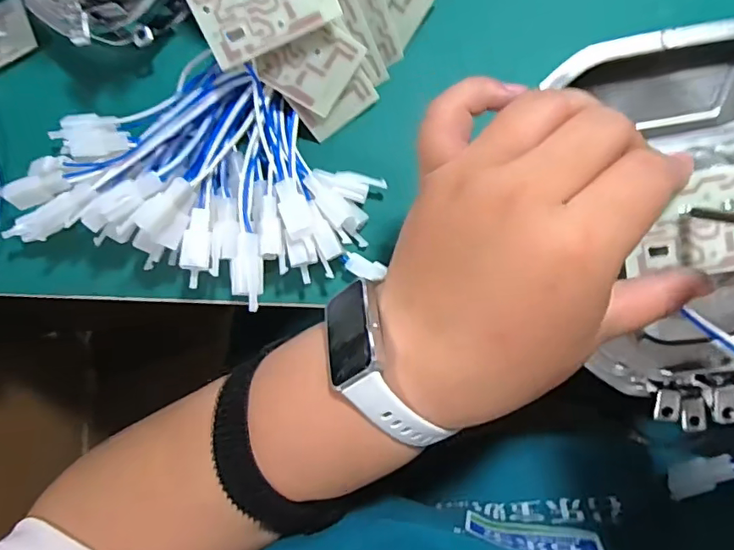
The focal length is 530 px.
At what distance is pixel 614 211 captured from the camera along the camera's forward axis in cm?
16.7

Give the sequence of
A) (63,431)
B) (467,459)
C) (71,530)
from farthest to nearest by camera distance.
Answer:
(63,431), (467,459), (71,530)

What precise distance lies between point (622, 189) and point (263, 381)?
0.529ft

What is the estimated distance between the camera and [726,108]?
8.79 inches

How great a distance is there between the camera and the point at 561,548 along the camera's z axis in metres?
0.249

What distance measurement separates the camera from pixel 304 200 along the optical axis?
0.826 feet

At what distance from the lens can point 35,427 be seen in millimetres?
413

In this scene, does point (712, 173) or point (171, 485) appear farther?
point (171, 485)

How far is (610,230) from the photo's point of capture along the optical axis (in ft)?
0.546

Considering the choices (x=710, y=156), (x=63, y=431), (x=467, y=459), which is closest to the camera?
(x=710, y=156)

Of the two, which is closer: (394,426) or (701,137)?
(394,426)

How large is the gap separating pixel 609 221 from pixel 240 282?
159mm

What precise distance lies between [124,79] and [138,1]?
47 mm

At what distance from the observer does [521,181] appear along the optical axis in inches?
6.79

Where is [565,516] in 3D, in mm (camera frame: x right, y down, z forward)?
(99, 119, 278)

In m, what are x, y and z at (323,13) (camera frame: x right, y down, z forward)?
(-0.020, -0.117, 0.231)

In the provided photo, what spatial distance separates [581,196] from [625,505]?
0.186 m

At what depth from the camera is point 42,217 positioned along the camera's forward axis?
10.09 inches

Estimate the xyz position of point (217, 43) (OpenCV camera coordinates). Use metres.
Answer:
(-0.066, -0.103, 0.228)

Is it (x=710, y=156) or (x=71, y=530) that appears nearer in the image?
(x=710, y=156)

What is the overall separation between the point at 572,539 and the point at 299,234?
18.9 centimetres

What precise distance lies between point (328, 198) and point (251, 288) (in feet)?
0.185

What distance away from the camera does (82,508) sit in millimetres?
245
